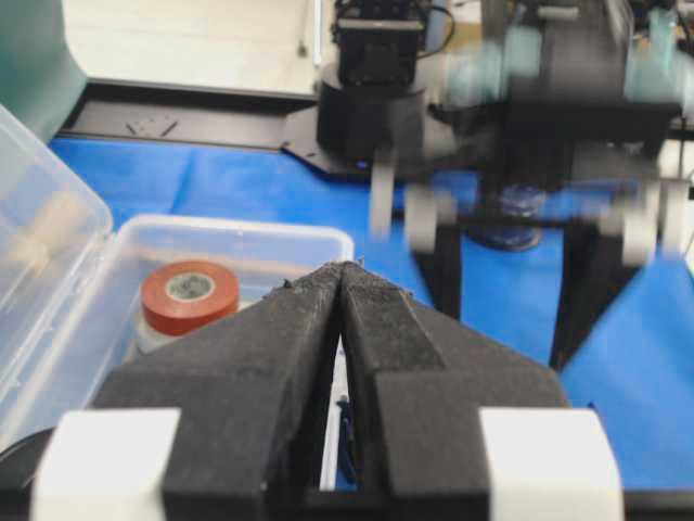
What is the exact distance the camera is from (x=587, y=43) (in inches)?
12.23

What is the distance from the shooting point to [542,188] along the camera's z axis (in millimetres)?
329

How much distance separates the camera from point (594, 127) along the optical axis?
303 mm

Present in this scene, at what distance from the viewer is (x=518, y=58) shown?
31.0cm

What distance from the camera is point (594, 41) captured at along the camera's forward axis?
1.022 feet

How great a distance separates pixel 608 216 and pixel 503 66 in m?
0.084

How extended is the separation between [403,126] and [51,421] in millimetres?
426

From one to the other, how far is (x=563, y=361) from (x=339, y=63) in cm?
38.7

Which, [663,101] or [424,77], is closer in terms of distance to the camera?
[663,101]

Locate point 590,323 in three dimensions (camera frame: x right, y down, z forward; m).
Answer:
(0.125, 0.033, 0.336)

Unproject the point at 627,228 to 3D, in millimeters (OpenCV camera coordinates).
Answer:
(133, -13, 313)

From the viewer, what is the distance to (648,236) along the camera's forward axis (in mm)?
312

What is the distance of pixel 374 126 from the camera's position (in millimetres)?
660

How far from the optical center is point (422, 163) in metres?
0.340

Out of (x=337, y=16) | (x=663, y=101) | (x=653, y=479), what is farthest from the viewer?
(x=337, y=16)

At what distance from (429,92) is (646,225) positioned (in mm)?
406

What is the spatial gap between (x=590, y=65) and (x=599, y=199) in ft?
0.204

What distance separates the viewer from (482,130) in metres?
0.334

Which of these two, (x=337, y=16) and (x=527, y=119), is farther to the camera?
(x=337, y=16)

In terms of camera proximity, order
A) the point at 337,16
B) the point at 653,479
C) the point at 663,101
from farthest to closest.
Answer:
the point at 337,16 > the point at 653,479 > the point at 663,101

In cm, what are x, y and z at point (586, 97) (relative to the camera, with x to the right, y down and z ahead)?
(10.8, -6.8, 29.5)

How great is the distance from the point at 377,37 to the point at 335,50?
0.041m
